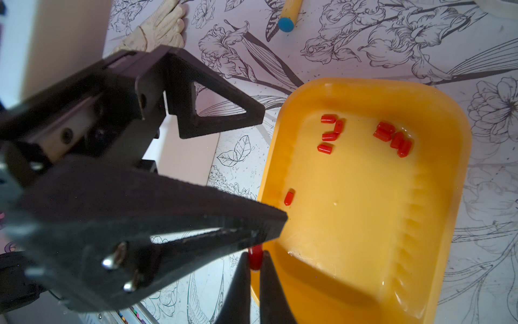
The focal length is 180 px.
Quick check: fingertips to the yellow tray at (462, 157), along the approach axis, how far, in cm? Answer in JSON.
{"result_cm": 7.0}
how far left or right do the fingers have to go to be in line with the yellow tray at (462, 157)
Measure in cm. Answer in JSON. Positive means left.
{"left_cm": -16.6}
